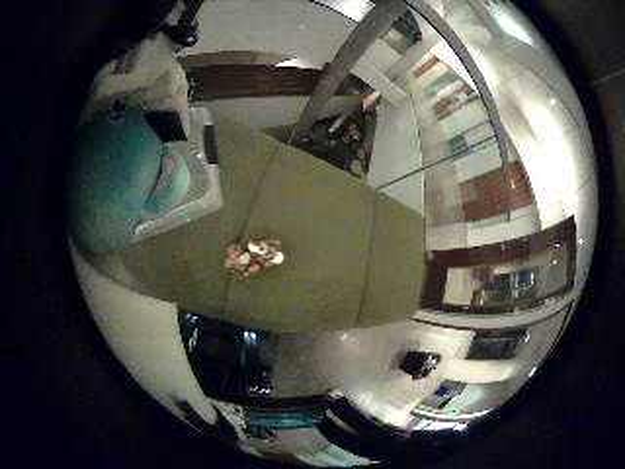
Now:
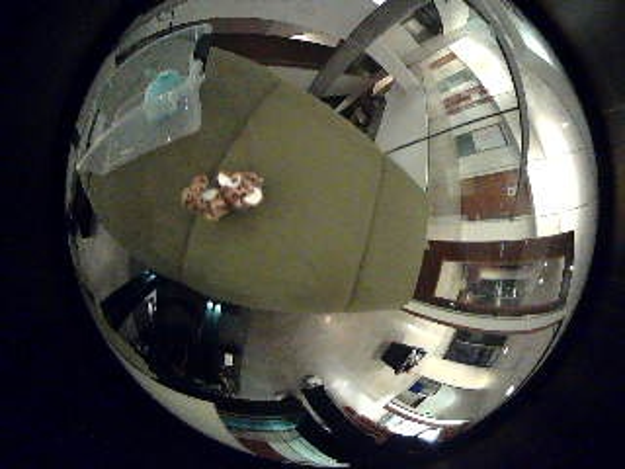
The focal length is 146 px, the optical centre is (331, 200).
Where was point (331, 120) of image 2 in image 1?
[327, 174]
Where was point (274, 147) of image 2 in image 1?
[284, 211]
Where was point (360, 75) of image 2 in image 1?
[349, 93]
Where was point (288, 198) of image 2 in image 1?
[300, 249]
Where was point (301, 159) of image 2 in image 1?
[306, 216]
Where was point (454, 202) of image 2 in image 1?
[453, 208]
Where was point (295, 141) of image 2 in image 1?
[300, 202]
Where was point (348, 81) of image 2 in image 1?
[338, 100]
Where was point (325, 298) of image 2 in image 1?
[337, 319]
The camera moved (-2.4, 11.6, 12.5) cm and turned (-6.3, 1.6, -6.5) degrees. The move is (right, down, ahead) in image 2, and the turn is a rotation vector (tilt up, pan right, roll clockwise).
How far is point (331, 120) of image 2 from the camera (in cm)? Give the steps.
Same point in image 1: (327, 174)
Lens distortion: too large to triangulate
Depth by eye ≈ 52.4 cm
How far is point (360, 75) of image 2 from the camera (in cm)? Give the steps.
Same point in image 1: (349, 93)
Lens distortion: too large to triangulate
Depth by eye ≈ 396.3 cm
